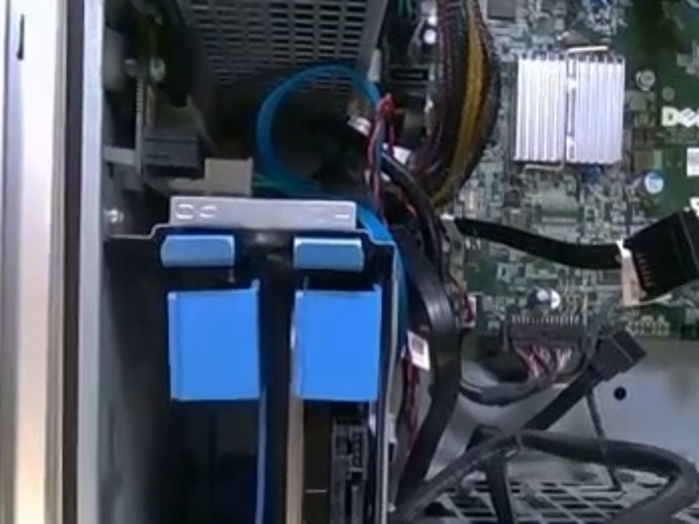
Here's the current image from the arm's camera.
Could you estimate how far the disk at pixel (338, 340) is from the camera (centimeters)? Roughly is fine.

19 cm.

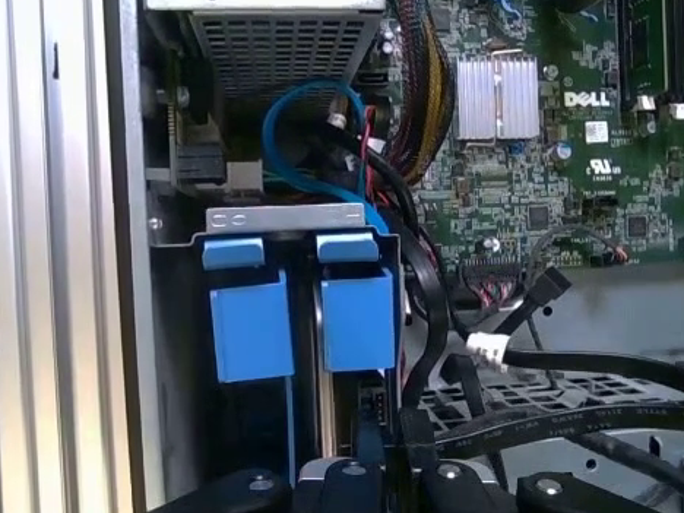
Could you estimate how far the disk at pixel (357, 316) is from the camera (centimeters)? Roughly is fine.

16 cm.

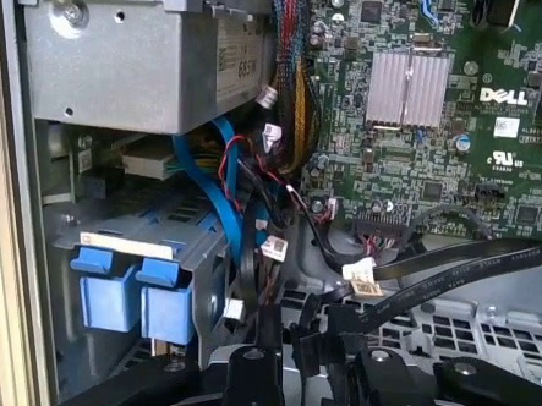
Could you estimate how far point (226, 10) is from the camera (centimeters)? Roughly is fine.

19 cm.

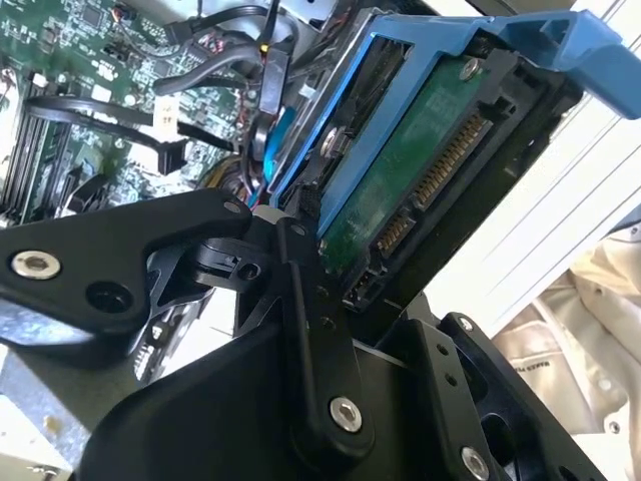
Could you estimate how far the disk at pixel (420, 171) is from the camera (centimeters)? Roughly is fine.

10 cm.

